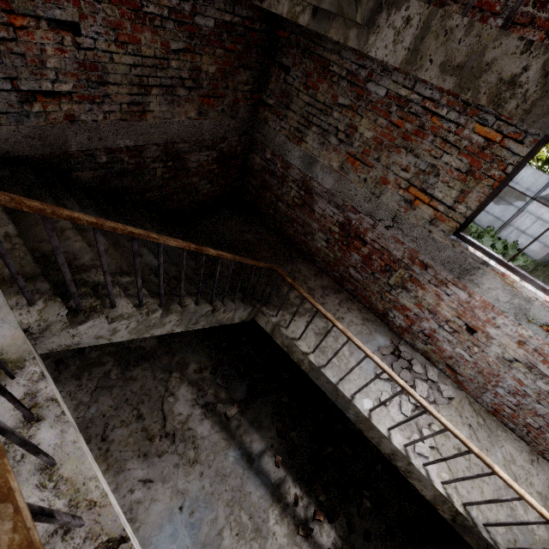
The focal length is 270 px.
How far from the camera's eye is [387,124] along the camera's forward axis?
137 inches

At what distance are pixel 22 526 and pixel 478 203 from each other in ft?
13.4

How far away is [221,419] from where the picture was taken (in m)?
4.66

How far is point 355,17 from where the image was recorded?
1.75 m

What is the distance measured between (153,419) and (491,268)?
526 centimetres

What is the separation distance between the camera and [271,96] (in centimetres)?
447

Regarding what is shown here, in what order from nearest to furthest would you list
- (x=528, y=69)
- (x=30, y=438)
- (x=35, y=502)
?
(x=35, y=502), (x=30, y=438), (x=528, y=69)

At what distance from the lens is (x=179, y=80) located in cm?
356

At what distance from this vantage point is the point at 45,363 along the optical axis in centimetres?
451

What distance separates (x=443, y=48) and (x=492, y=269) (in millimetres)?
2650

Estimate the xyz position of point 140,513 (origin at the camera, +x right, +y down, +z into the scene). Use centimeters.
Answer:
(-178, 316, 363)

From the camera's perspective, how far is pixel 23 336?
1.48m

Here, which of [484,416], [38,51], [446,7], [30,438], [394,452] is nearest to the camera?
[30,438]

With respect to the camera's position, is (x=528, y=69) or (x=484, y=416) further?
(x=484, y=416)

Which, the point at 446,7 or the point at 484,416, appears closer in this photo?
the point at 446,7

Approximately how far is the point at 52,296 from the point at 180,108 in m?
3.25

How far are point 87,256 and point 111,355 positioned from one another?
3245mm

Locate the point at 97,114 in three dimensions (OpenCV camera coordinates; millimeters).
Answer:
(-2048, -1850, 3174)

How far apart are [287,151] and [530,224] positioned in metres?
17.4

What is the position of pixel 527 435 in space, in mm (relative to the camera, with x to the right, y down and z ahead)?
(3503, 2222, 3793)

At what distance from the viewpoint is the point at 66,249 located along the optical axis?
234cm

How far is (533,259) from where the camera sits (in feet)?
51.3

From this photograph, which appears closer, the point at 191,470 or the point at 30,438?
the point at 30,438
